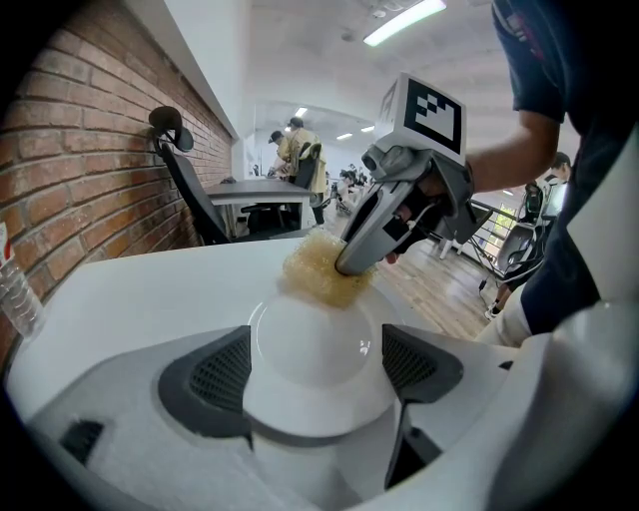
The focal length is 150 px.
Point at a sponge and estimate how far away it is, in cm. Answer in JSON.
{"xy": [318, 268], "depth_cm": 15.1}
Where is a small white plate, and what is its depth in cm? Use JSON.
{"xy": [314, 343], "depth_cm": 11.0}
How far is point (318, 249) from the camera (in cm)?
15.4
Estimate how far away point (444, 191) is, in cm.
10.5
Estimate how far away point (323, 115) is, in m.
3.011
